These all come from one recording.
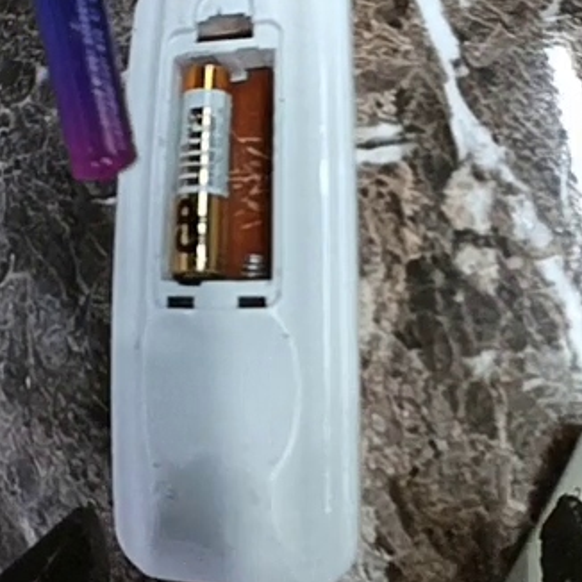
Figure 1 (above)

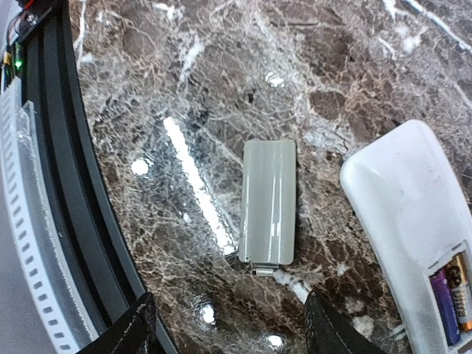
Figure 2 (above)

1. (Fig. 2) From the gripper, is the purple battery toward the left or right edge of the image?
right
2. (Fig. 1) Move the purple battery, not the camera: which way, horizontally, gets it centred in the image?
right
